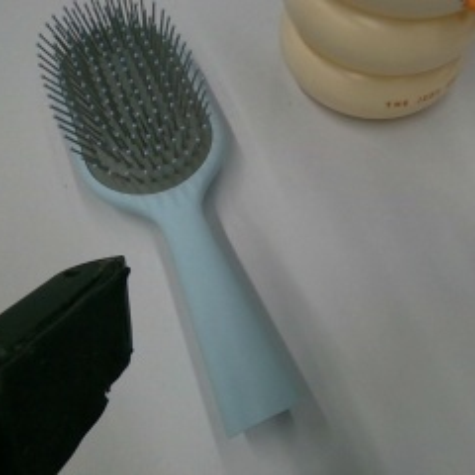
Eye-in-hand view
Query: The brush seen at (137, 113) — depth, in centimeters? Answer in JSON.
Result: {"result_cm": 19.9}
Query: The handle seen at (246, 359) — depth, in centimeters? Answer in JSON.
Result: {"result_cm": 16.4}
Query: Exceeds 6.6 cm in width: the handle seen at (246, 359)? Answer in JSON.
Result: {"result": false}
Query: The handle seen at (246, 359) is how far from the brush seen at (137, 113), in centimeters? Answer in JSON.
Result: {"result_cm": 12.2}
